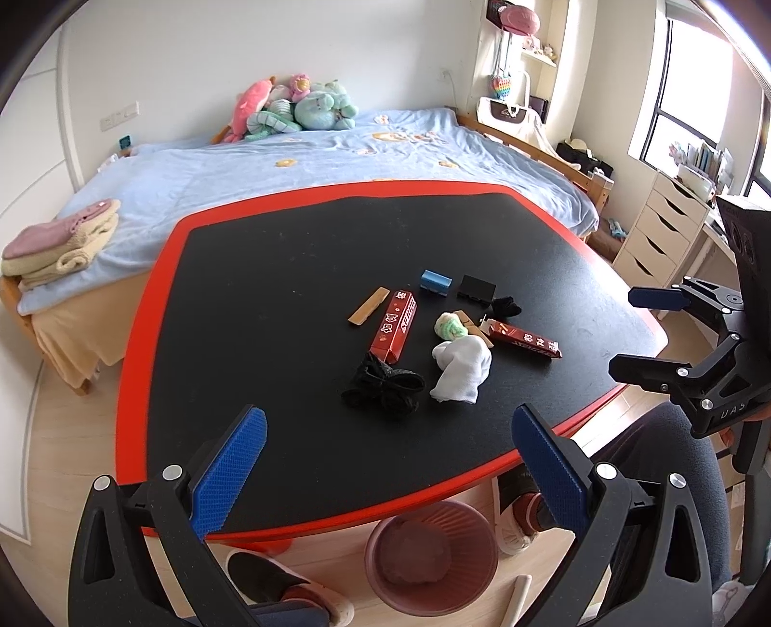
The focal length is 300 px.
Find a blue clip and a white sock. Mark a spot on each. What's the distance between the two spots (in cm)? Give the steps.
Blue clip: at (436, 281), depth: about 31.3 cm
White sock: at (460, 369), depth: about 21.4 cm
Gap in the image plane: about 8.0 cm
Depth gap = 31.3 - 21.4 = 9.9 cm
Distance = sqrt(gap in the image plane^2 + depth gap^2) = sqrt(8.0^2 + 9.9^2) = 12.7 cm
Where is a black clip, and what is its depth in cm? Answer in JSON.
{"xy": [476, 288], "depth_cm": 32.4}
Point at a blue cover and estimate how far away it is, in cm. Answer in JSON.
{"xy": [289, 164], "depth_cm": 76.7}
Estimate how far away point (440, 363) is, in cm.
24.5
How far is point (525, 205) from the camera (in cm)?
54.4
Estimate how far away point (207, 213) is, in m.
0.429
